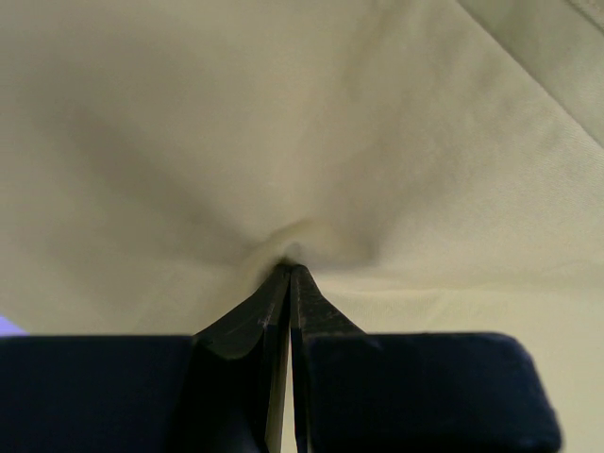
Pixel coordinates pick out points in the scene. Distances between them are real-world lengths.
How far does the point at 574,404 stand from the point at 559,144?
12.9 centimetres

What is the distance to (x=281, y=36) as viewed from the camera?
0.123 m

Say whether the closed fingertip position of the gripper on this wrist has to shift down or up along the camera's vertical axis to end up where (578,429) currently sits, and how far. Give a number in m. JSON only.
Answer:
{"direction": "down", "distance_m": 0.083}

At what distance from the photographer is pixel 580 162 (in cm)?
13.4

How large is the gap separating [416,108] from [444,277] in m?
0.070

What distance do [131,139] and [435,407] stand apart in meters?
0.138

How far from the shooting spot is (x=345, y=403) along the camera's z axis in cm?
3.0

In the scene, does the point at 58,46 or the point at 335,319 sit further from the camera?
the point at 58,46

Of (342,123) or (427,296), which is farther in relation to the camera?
(427,296)

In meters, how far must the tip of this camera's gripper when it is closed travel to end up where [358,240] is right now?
0.030

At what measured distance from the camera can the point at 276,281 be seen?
119 mm

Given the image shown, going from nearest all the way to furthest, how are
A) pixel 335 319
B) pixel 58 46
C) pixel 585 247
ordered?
pixel 335 319
pixel 58 46
pixel 585 247

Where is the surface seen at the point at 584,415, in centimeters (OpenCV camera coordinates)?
(13.7, 9.0, 17.9)

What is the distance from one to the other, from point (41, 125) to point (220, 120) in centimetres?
6.4

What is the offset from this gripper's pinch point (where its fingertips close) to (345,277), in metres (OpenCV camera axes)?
(0.023, 0.003, 0.004)

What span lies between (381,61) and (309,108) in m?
0.029

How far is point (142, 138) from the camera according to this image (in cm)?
13.5

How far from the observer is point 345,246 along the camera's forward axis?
0.145m

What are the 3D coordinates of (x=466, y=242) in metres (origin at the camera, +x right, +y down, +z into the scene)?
(0.062, 0.004, 0.141)

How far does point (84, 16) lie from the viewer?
4.68 inches

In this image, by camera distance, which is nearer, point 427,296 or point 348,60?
point 348,60

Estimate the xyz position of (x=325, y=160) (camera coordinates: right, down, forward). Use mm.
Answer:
(8, -26, 137)

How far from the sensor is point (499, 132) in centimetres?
13.0

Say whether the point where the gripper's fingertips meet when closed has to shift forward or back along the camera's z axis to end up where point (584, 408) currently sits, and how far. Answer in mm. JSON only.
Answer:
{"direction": "forward", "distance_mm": 28}

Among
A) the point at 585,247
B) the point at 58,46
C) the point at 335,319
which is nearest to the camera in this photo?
the point at 335,319

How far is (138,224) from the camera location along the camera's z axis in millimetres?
149

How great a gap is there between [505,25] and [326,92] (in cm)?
6.2
